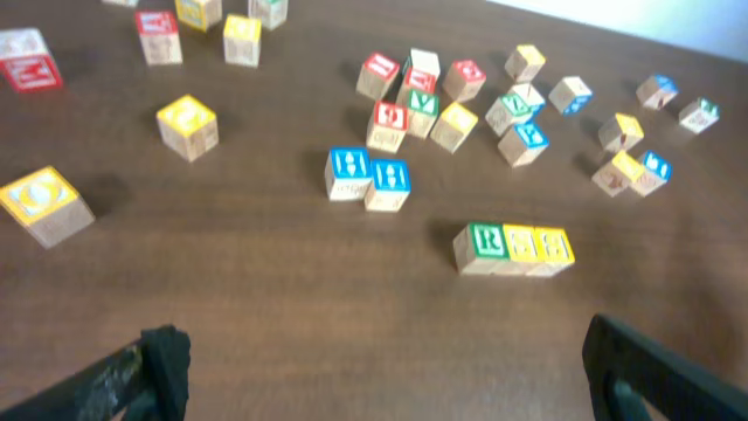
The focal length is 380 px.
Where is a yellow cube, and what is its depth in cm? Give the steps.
Position in the image: (458, 121)
Edge pixels: (440, 144), (466, 109)
Span in the image = sqrt((466 - 440)**2 + (144 - 109)**2) = 44 px
Actual span ~ 4.2 cm
Depth = focal length * actual span / span in the image = 380 * 4.2 / 44 = 36.3 cm
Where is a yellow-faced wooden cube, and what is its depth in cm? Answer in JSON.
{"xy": [40, 199], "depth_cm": 22.3}
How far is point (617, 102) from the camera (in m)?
0.529
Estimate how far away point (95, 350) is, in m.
0.218
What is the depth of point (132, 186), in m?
0.275
